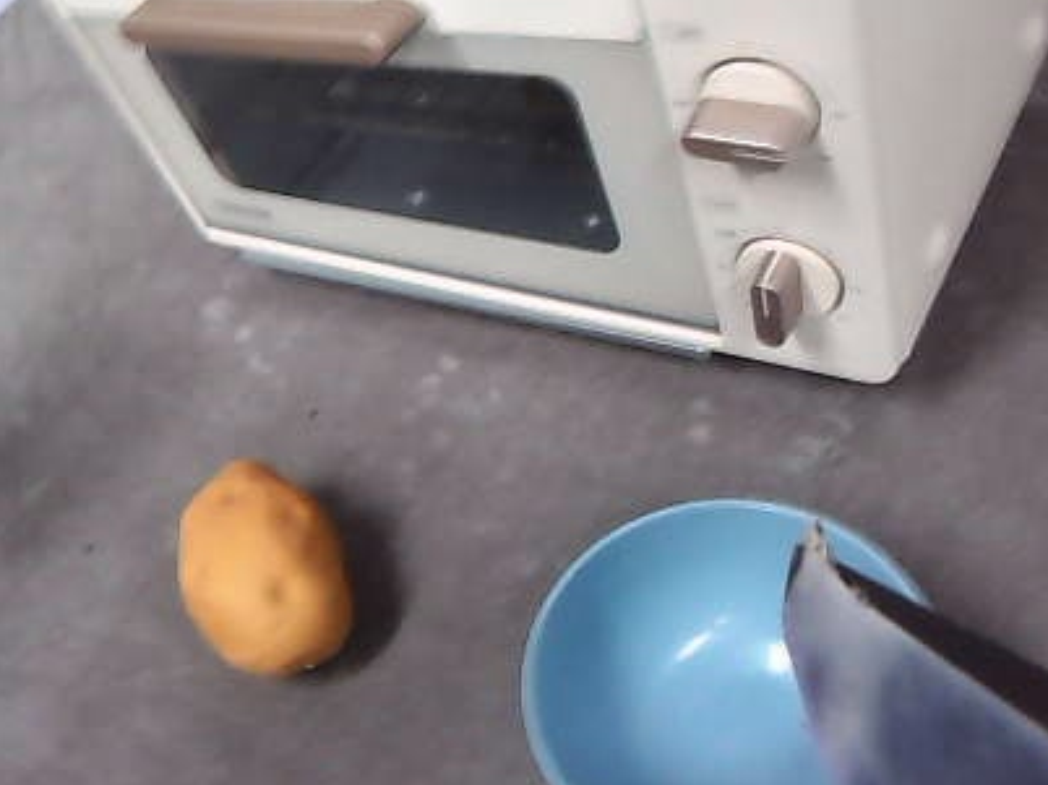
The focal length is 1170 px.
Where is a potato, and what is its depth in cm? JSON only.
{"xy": [267, 564], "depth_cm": 43.4}
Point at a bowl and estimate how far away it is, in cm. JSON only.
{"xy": [699, 723], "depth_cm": 38.9}
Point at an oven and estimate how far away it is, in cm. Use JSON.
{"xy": [572, 40], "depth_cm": 37.4}
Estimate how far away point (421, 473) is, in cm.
50.8
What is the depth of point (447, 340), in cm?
55.7
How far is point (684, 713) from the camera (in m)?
0.393
